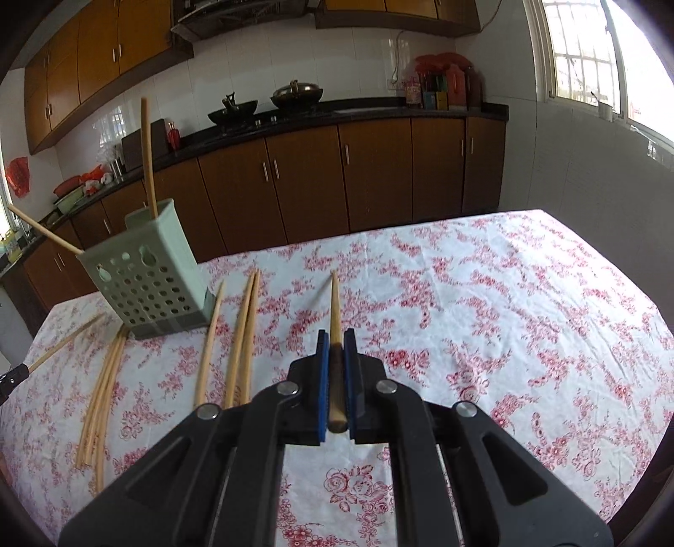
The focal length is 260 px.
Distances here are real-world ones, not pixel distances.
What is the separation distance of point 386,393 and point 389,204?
59.29 inches

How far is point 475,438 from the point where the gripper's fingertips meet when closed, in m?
0.085

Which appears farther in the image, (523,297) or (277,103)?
(277,103)

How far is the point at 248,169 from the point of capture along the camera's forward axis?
3.965 ft

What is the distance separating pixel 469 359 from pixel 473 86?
189.8 cm

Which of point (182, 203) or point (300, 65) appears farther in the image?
point (300, 65)

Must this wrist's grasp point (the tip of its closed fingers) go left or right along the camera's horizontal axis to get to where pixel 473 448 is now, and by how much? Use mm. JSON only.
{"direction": "right", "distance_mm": 35}

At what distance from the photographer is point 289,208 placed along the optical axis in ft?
4.543

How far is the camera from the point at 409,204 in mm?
1501

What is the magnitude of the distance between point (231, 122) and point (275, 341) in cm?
145.8

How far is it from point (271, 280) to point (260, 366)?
5.20 inches

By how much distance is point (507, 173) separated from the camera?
55.23 inches

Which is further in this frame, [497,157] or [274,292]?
[497,157]

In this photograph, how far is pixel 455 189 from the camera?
4.863ft

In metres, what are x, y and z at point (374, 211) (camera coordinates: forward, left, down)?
(1.493, -0.229, -0.375)

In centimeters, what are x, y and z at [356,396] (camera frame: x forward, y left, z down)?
(7.7, -0.7, 4.0)

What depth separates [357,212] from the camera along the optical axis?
1.480 m

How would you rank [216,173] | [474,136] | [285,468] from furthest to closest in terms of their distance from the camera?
[474,136], [216,173], [285,468]

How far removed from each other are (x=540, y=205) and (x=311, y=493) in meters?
1.765

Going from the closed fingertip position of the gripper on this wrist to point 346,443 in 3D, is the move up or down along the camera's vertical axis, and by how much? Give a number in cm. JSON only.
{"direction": "down", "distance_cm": 8.8}

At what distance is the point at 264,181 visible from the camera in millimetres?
1267

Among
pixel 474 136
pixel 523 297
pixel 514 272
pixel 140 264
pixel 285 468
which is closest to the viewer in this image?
pixel 285 468

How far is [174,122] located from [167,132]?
0.281 feet

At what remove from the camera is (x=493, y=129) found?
125.0cm

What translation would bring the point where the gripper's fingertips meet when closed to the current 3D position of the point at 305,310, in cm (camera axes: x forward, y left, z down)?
(15.3, 3.4, 0.3)

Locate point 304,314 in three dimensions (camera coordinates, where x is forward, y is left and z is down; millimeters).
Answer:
(277, 34, 43)

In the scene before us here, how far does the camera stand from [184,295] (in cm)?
24.6
